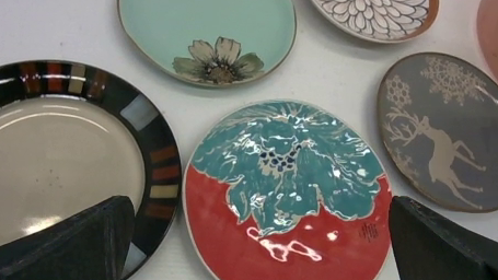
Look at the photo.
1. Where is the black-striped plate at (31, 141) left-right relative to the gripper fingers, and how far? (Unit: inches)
left by 8.4
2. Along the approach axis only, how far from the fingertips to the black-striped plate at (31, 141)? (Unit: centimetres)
17.0
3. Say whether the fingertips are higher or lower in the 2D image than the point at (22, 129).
lower
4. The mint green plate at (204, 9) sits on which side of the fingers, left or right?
left
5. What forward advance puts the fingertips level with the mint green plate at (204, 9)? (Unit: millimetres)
352
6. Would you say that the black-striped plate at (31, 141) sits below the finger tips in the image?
no
